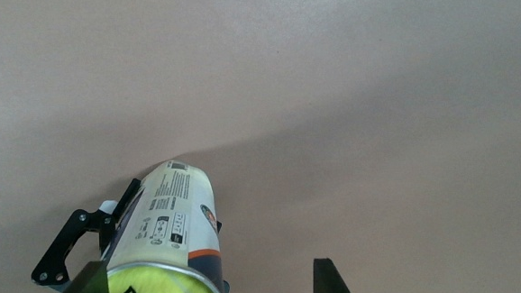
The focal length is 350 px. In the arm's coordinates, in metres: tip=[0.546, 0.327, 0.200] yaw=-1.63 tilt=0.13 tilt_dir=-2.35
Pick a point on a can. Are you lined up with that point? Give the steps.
Can: at (161, 256)
Going straight down, the gripper lands at: (207, 218)
Gap right in the image: about -0.023 m
Gap up in the image: about 0.005 m, after correcting for the viewing angle (in raw pixels, the point is below the landing spot)
Image right, in the arm's axes = (cos(yaw), sin(yaw)) = (cos(-1.63), sin(-1.63)) = (-0.059, -0.998)
Image up, in the arm's axes = (-sin(yaw), cos(yaw)) = (0.998, -0.059)
Move = gap right * image right + gap up * image up = -0.023 * (-0.059, -0.998) + 0.005 * (0.998, -0.059) = (0.006, 0.023) m
Goal = tip + move = (0.546, 0.327) + (0.006, 0.023) = (0.552, 0.350) m
Distance to move = sqrt(0.006^2 + 0.023^2) = 0.024 m
Lined up (within 0.02 m)? 0.024 >= 0.02, so no
